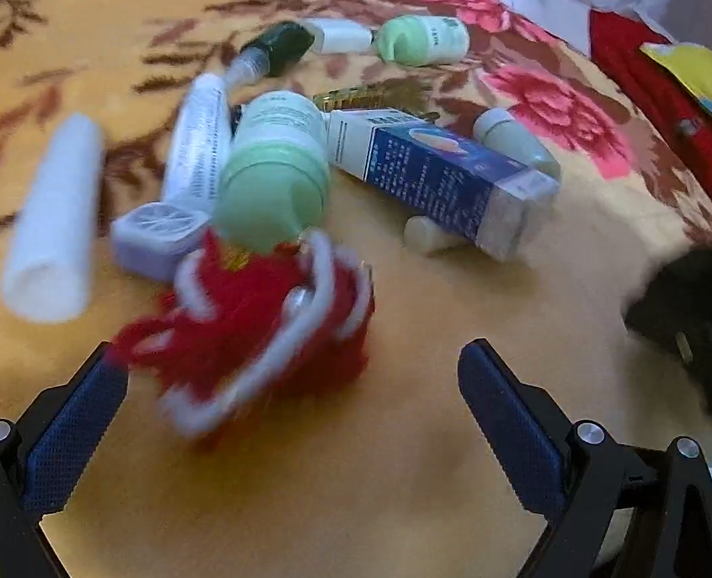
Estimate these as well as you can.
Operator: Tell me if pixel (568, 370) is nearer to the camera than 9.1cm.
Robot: No.
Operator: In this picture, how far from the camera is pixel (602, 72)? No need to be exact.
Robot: ~50cm.
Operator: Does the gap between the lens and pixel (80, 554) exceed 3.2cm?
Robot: Yes.
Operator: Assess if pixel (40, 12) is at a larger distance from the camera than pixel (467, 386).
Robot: Yes.
